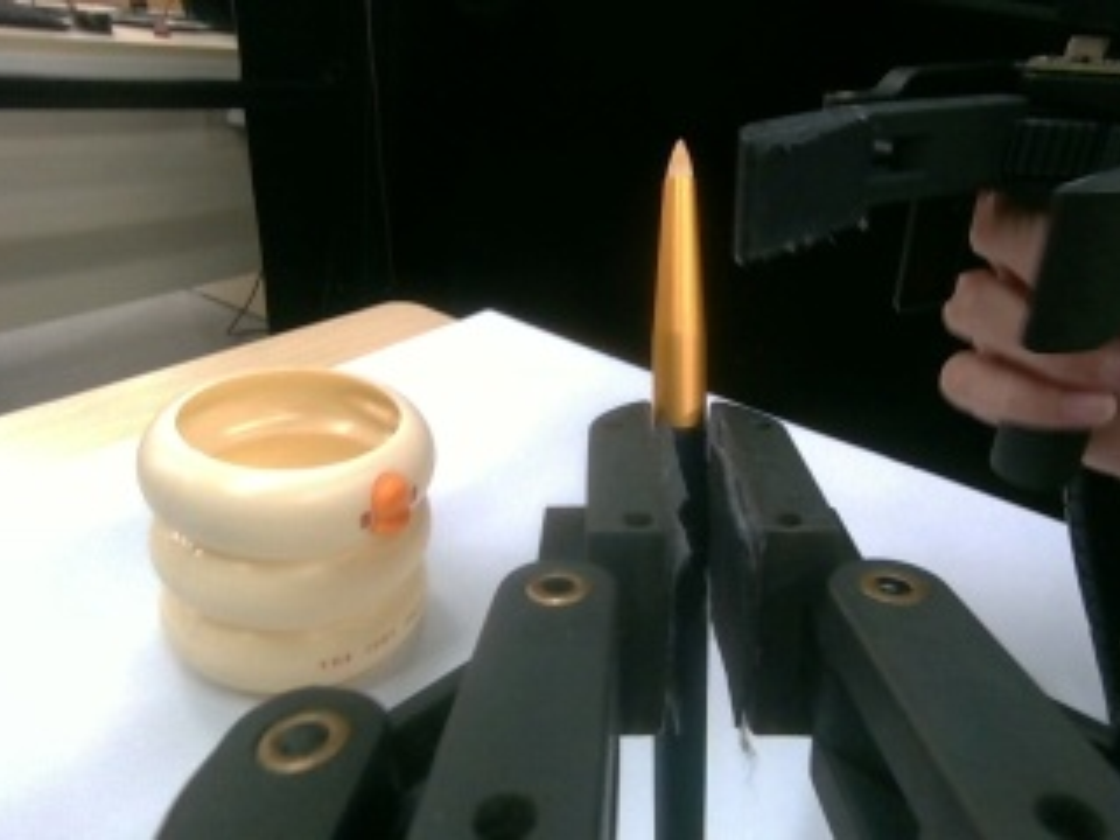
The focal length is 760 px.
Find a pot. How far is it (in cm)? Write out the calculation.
Location: (288, 526)
Endpoints: (152, 532), (428, 532)
Apparent span = 428 - 152 = 276 px
True span ≈ 9.5 cm
Distance from the camera = focal length × true span / apparent span = 760 × 9.5 / 276 = 26.2 cm
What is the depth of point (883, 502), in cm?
48.4
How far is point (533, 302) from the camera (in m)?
1.338
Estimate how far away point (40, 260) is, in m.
1.354
